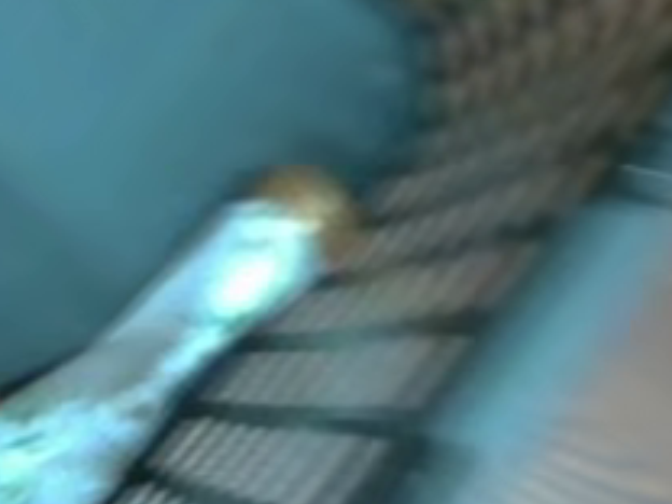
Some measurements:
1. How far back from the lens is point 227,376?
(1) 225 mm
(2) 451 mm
(2)
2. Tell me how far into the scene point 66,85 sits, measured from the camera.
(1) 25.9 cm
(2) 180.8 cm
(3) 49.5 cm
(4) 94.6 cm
(3)
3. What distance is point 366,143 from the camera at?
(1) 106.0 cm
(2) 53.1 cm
(2)
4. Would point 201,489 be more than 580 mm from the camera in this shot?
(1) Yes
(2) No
(2)
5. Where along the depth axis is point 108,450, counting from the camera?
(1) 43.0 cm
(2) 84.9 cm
(1)
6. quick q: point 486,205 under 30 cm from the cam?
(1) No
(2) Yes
(1)
